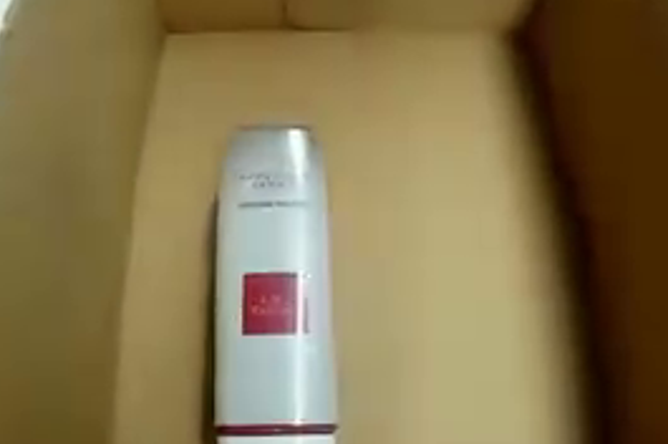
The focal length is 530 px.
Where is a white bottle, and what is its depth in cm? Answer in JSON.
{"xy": [276, 319], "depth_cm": 12.5}
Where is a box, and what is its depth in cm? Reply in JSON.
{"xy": [601, 281], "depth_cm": 13.9}
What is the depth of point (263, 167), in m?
0.14
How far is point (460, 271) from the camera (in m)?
0.15
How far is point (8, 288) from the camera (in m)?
0.09
